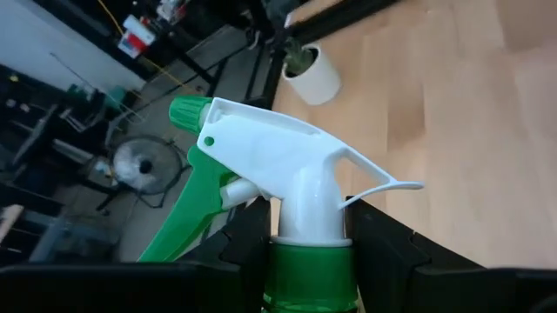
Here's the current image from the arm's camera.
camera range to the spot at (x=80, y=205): 3.49 metres
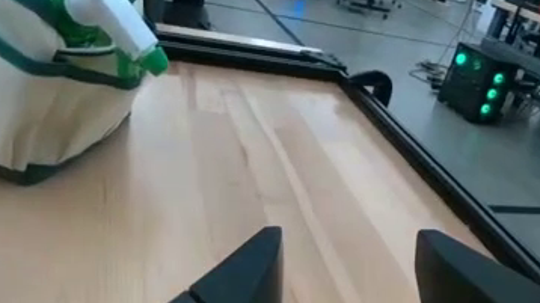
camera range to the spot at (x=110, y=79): 0.37 metres
